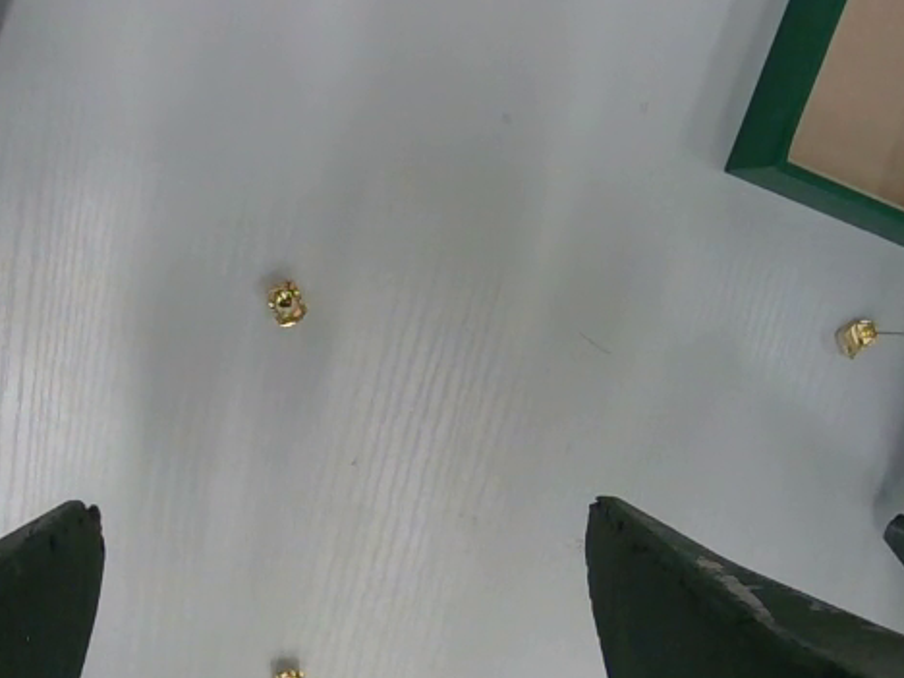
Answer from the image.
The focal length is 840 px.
Operator: right or left: to end up in the horizontal centre of the frame, which way does the tiny gold earring near 858,335 move?
Robot: left
Operator: Which way — left or right — should the gripper slide to line up with the gold stud near 288,308?
Robot: left
Operator: i'm wondering: would 6 cm forward take the fingertips past the tiny gold earring near 858,335? (yes/no)
Robot: No
Operator: do the fingertips overshoot the gold stud near 288,308 when the gripper goes 4.7 cm forward? (yes/no)
Robot: No
